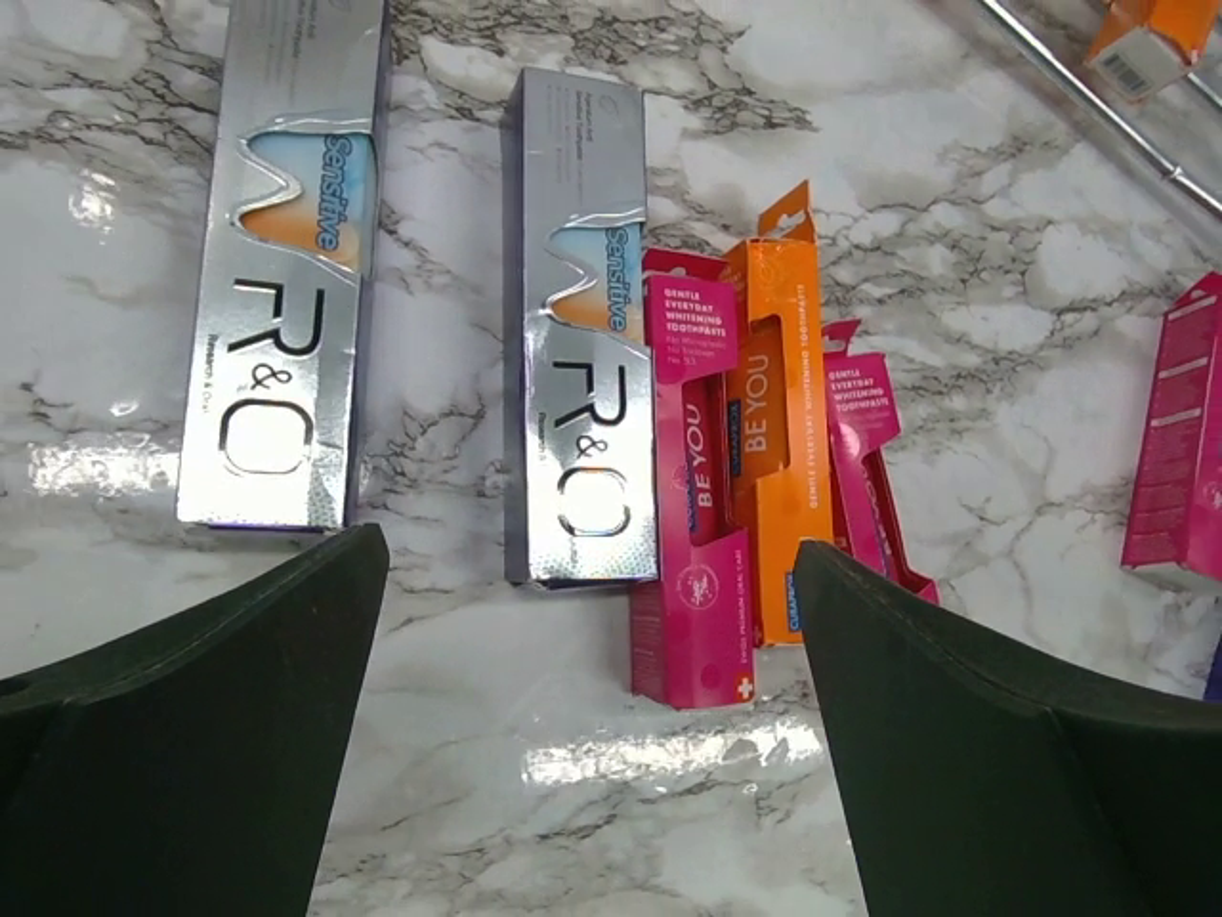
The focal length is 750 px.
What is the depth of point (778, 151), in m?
0.349
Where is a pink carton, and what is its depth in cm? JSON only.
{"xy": [694, 660], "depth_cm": 26.1}
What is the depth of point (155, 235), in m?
0.256
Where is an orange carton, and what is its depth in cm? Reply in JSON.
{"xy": [774, 390], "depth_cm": 29.3}
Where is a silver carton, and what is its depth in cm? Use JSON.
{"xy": [287, 277], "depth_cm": 23.0}
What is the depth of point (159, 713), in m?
0.079
